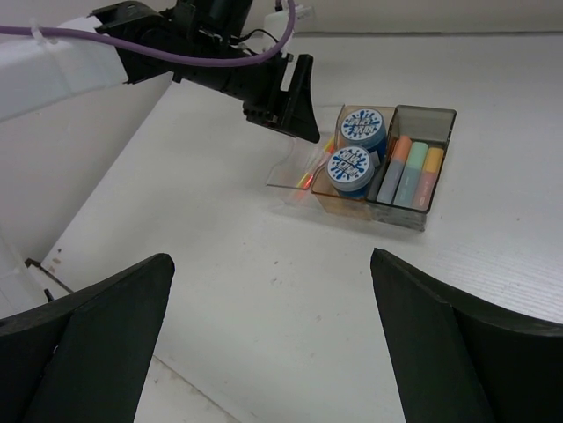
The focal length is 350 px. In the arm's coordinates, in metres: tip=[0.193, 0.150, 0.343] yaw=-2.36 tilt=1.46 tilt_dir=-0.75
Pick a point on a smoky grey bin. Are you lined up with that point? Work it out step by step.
Smoky grey bin: pixel (427, 113)
Where the gripper would land if lowered vertically: (385, 371)
Error right in the image ≈ 0.119 m
Error up in the image ≈ 0.310 m
Image right, in the arm's axes = (cos(yaw), sin(yaw)) = (cos(-2.36), sin(-2.36)) = (-0.710, -0.704)
Image up, in the arm's axes = (-sin(yaw), cos(yaw)) = (0.704, -0.710)
Move = error right × image right + error up × image up = 0.119 × (-0.710, -0.704) + 0.310 × (0.704, -0.710) = (0.134, -0.304) m
Goal = tip + move = (0.193, 0.150) + (0.134, -0.304) = (0.327, -0.154) m
Distance to move = √(0.134² + (-0.304)²) = 0.332 m
Lined up (within 0.02 m)? 0.332 ≥ 0.02, so no
